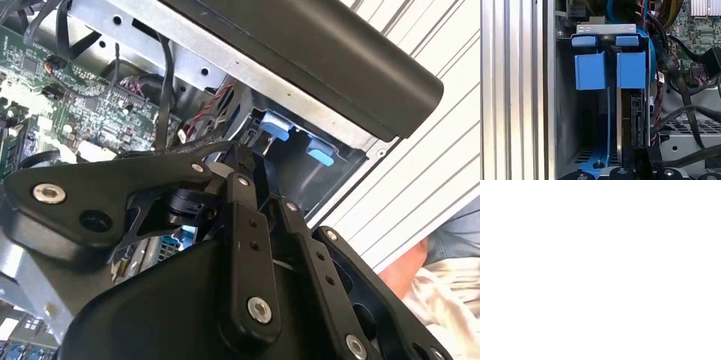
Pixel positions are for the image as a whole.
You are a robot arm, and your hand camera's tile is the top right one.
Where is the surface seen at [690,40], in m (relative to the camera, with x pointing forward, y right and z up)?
(0.301, 0.114, 0.063)

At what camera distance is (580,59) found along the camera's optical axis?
0.183 meters

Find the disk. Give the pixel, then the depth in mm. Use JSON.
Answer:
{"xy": [621, 115], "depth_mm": 188}

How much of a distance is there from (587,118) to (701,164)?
0.131 metres

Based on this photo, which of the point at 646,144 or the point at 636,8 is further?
the point at 636,8

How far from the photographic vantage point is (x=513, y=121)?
0.359m

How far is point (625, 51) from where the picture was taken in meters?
0.184

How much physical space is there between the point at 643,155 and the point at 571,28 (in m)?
0.120

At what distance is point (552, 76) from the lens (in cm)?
17.7

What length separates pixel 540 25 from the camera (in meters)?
0.352

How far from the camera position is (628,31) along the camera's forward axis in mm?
178

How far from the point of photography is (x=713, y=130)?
24.5 centimetres

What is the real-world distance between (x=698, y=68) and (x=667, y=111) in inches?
2.71

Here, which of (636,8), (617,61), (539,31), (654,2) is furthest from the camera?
(539,31)

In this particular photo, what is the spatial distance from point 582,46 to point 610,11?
0.081 meters

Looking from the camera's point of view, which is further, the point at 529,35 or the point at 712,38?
the point at 529,35

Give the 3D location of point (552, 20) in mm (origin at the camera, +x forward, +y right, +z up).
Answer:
(174, -33, 49)

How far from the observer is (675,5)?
0.232 meters
